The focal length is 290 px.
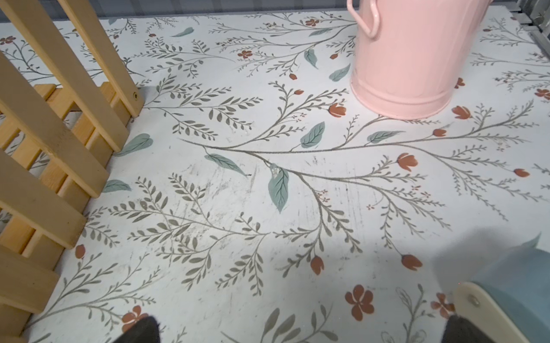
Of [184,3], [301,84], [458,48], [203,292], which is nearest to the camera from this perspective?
[203,292]

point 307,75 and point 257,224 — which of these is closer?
point 257,224

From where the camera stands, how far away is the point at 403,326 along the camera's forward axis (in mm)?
153

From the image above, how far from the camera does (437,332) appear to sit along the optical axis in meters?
0.149

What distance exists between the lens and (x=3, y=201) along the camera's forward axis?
0.534 feet

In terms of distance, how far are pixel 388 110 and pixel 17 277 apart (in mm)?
265

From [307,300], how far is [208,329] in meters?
0.057

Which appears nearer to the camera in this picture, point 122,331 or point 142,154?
point 122,331

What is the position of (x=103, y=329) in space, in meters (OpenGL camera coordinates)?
(-0.093, -0.082, -0.174)

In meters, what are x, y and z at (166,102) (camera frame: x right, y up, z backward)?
(-0.099, 0.061, -0.287)

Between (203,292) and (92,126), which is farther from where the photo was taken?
(92,126)

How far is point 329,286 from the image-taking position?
0.170 metres

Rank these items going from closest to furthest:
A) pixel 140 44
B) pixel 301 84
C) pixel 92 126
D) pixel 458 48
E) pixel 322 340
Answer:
pixel 322 340 < pixel 458 48 < pixel 92 126 < pixel 301 84 < pixel 140 44

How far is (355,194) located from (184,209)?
0.122 metres

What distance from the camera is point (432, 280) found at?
16.4 cm

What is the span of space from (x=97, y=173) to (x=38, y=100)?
0.193ft

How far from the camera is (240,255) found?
7.43 inches

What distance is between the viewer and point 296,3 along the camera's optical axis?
1.348 feet

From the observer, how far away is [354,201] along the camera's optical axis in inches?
7.92

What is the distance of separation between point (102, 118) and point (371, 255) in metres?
0.213

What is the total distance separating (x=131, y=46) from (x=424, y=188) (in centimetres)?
34.3

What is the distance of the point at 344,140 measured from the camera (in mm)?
235

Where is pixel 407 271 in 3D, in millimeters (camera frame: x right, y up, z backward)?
(81, -57, -169)
